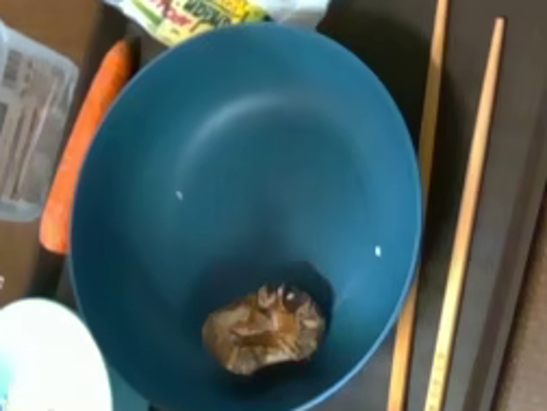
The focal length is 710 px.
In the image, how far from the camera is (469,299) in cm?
33.5

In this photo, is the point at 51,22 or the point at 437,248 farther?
the point at 51,22

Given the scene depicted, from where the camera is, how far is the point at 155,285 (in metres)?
0.42

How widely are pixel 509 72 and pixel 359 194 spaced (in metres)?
0.10

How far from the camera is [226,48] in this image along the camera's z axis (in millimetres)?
379

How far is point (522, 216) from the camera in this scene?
12.88 inches

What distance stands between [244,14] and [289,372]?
21.0 centimetres

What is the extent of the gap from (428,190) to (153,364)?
0.566 ft

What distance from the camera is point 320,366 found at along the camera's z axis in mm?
346

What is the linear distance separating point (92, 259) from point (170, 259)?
4.4cm

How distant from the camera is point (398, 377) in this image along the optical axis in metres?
0.34

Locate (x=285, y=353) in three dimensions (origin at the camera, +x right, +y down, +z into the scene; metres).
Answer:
(0.007, 0.076, 0.362)

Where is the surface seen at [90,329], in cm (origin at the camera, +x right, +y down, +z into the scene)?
(-9.6, 6.6, 38.2)

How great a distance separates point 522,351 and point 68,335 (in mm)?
251

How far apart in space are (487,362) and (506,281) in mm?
39

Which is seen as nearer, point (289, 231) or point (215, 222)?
point (289, 231)

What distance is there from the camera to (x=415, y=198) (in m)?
0.31

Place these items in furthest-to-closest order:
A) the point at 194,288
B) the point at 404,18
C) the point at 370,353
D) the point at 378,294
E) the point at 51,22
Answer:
1. the point at 51,22
2. the point at 194,288
3. the point at 404,18
4. the point at 378,294
5. the point at 370,353

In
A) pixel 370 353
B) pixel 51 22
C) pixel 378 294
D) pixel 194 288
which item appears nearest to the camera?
pixel 370 353

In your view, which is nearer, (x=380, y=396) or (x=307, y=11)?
(x=380, y=396)

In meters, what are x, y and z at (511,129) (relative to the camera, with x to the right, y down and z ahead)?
(0.117, -0.037, 0.338)

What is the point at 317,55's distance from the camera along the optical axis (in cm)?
35.3

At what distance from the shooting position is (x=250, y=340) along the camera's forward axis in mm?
366
